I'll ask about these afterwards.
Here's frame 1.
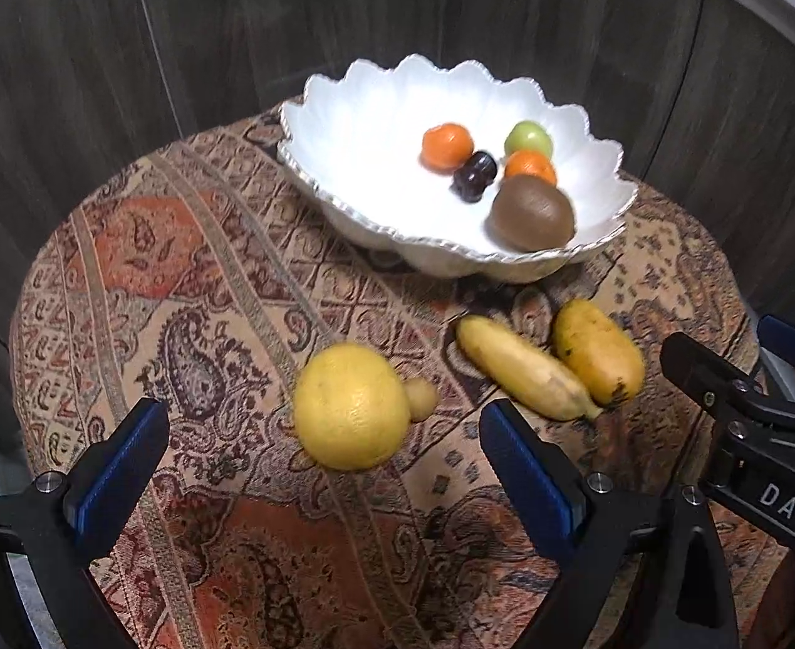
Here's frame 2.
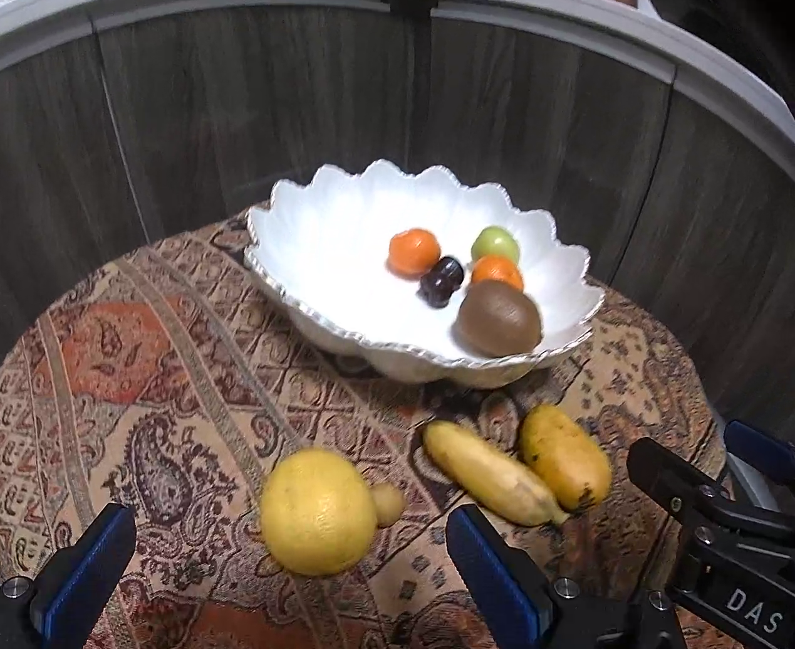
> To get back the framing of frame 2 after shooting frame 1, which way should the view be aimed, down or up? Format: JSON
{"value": "up"}
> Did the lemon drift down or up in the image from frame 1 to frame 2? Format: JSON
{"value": "down"}
